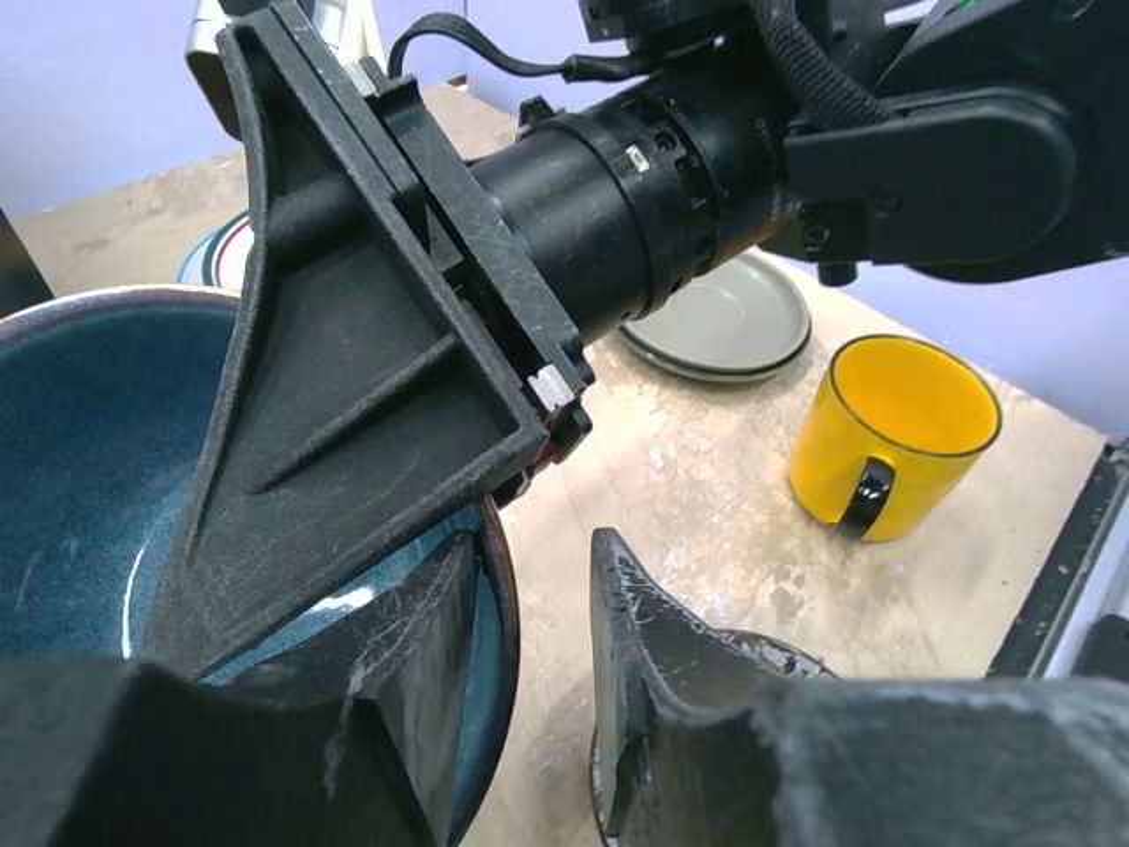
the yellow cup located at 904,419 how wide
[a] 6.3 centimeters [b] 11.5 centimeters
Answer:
[b] 11.5 centimeters
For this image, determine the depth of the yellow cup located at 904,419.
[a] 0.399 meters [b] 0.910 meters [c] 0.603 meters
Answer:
[a] 0.399 meters
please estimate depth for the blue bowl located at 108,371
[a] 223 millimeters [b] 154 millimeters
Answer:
[b] 154 millimeters
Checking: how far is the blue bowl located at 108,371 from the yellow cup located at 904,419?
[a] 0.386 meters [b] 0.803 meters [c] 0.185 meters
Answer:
[a] 0.386 meters
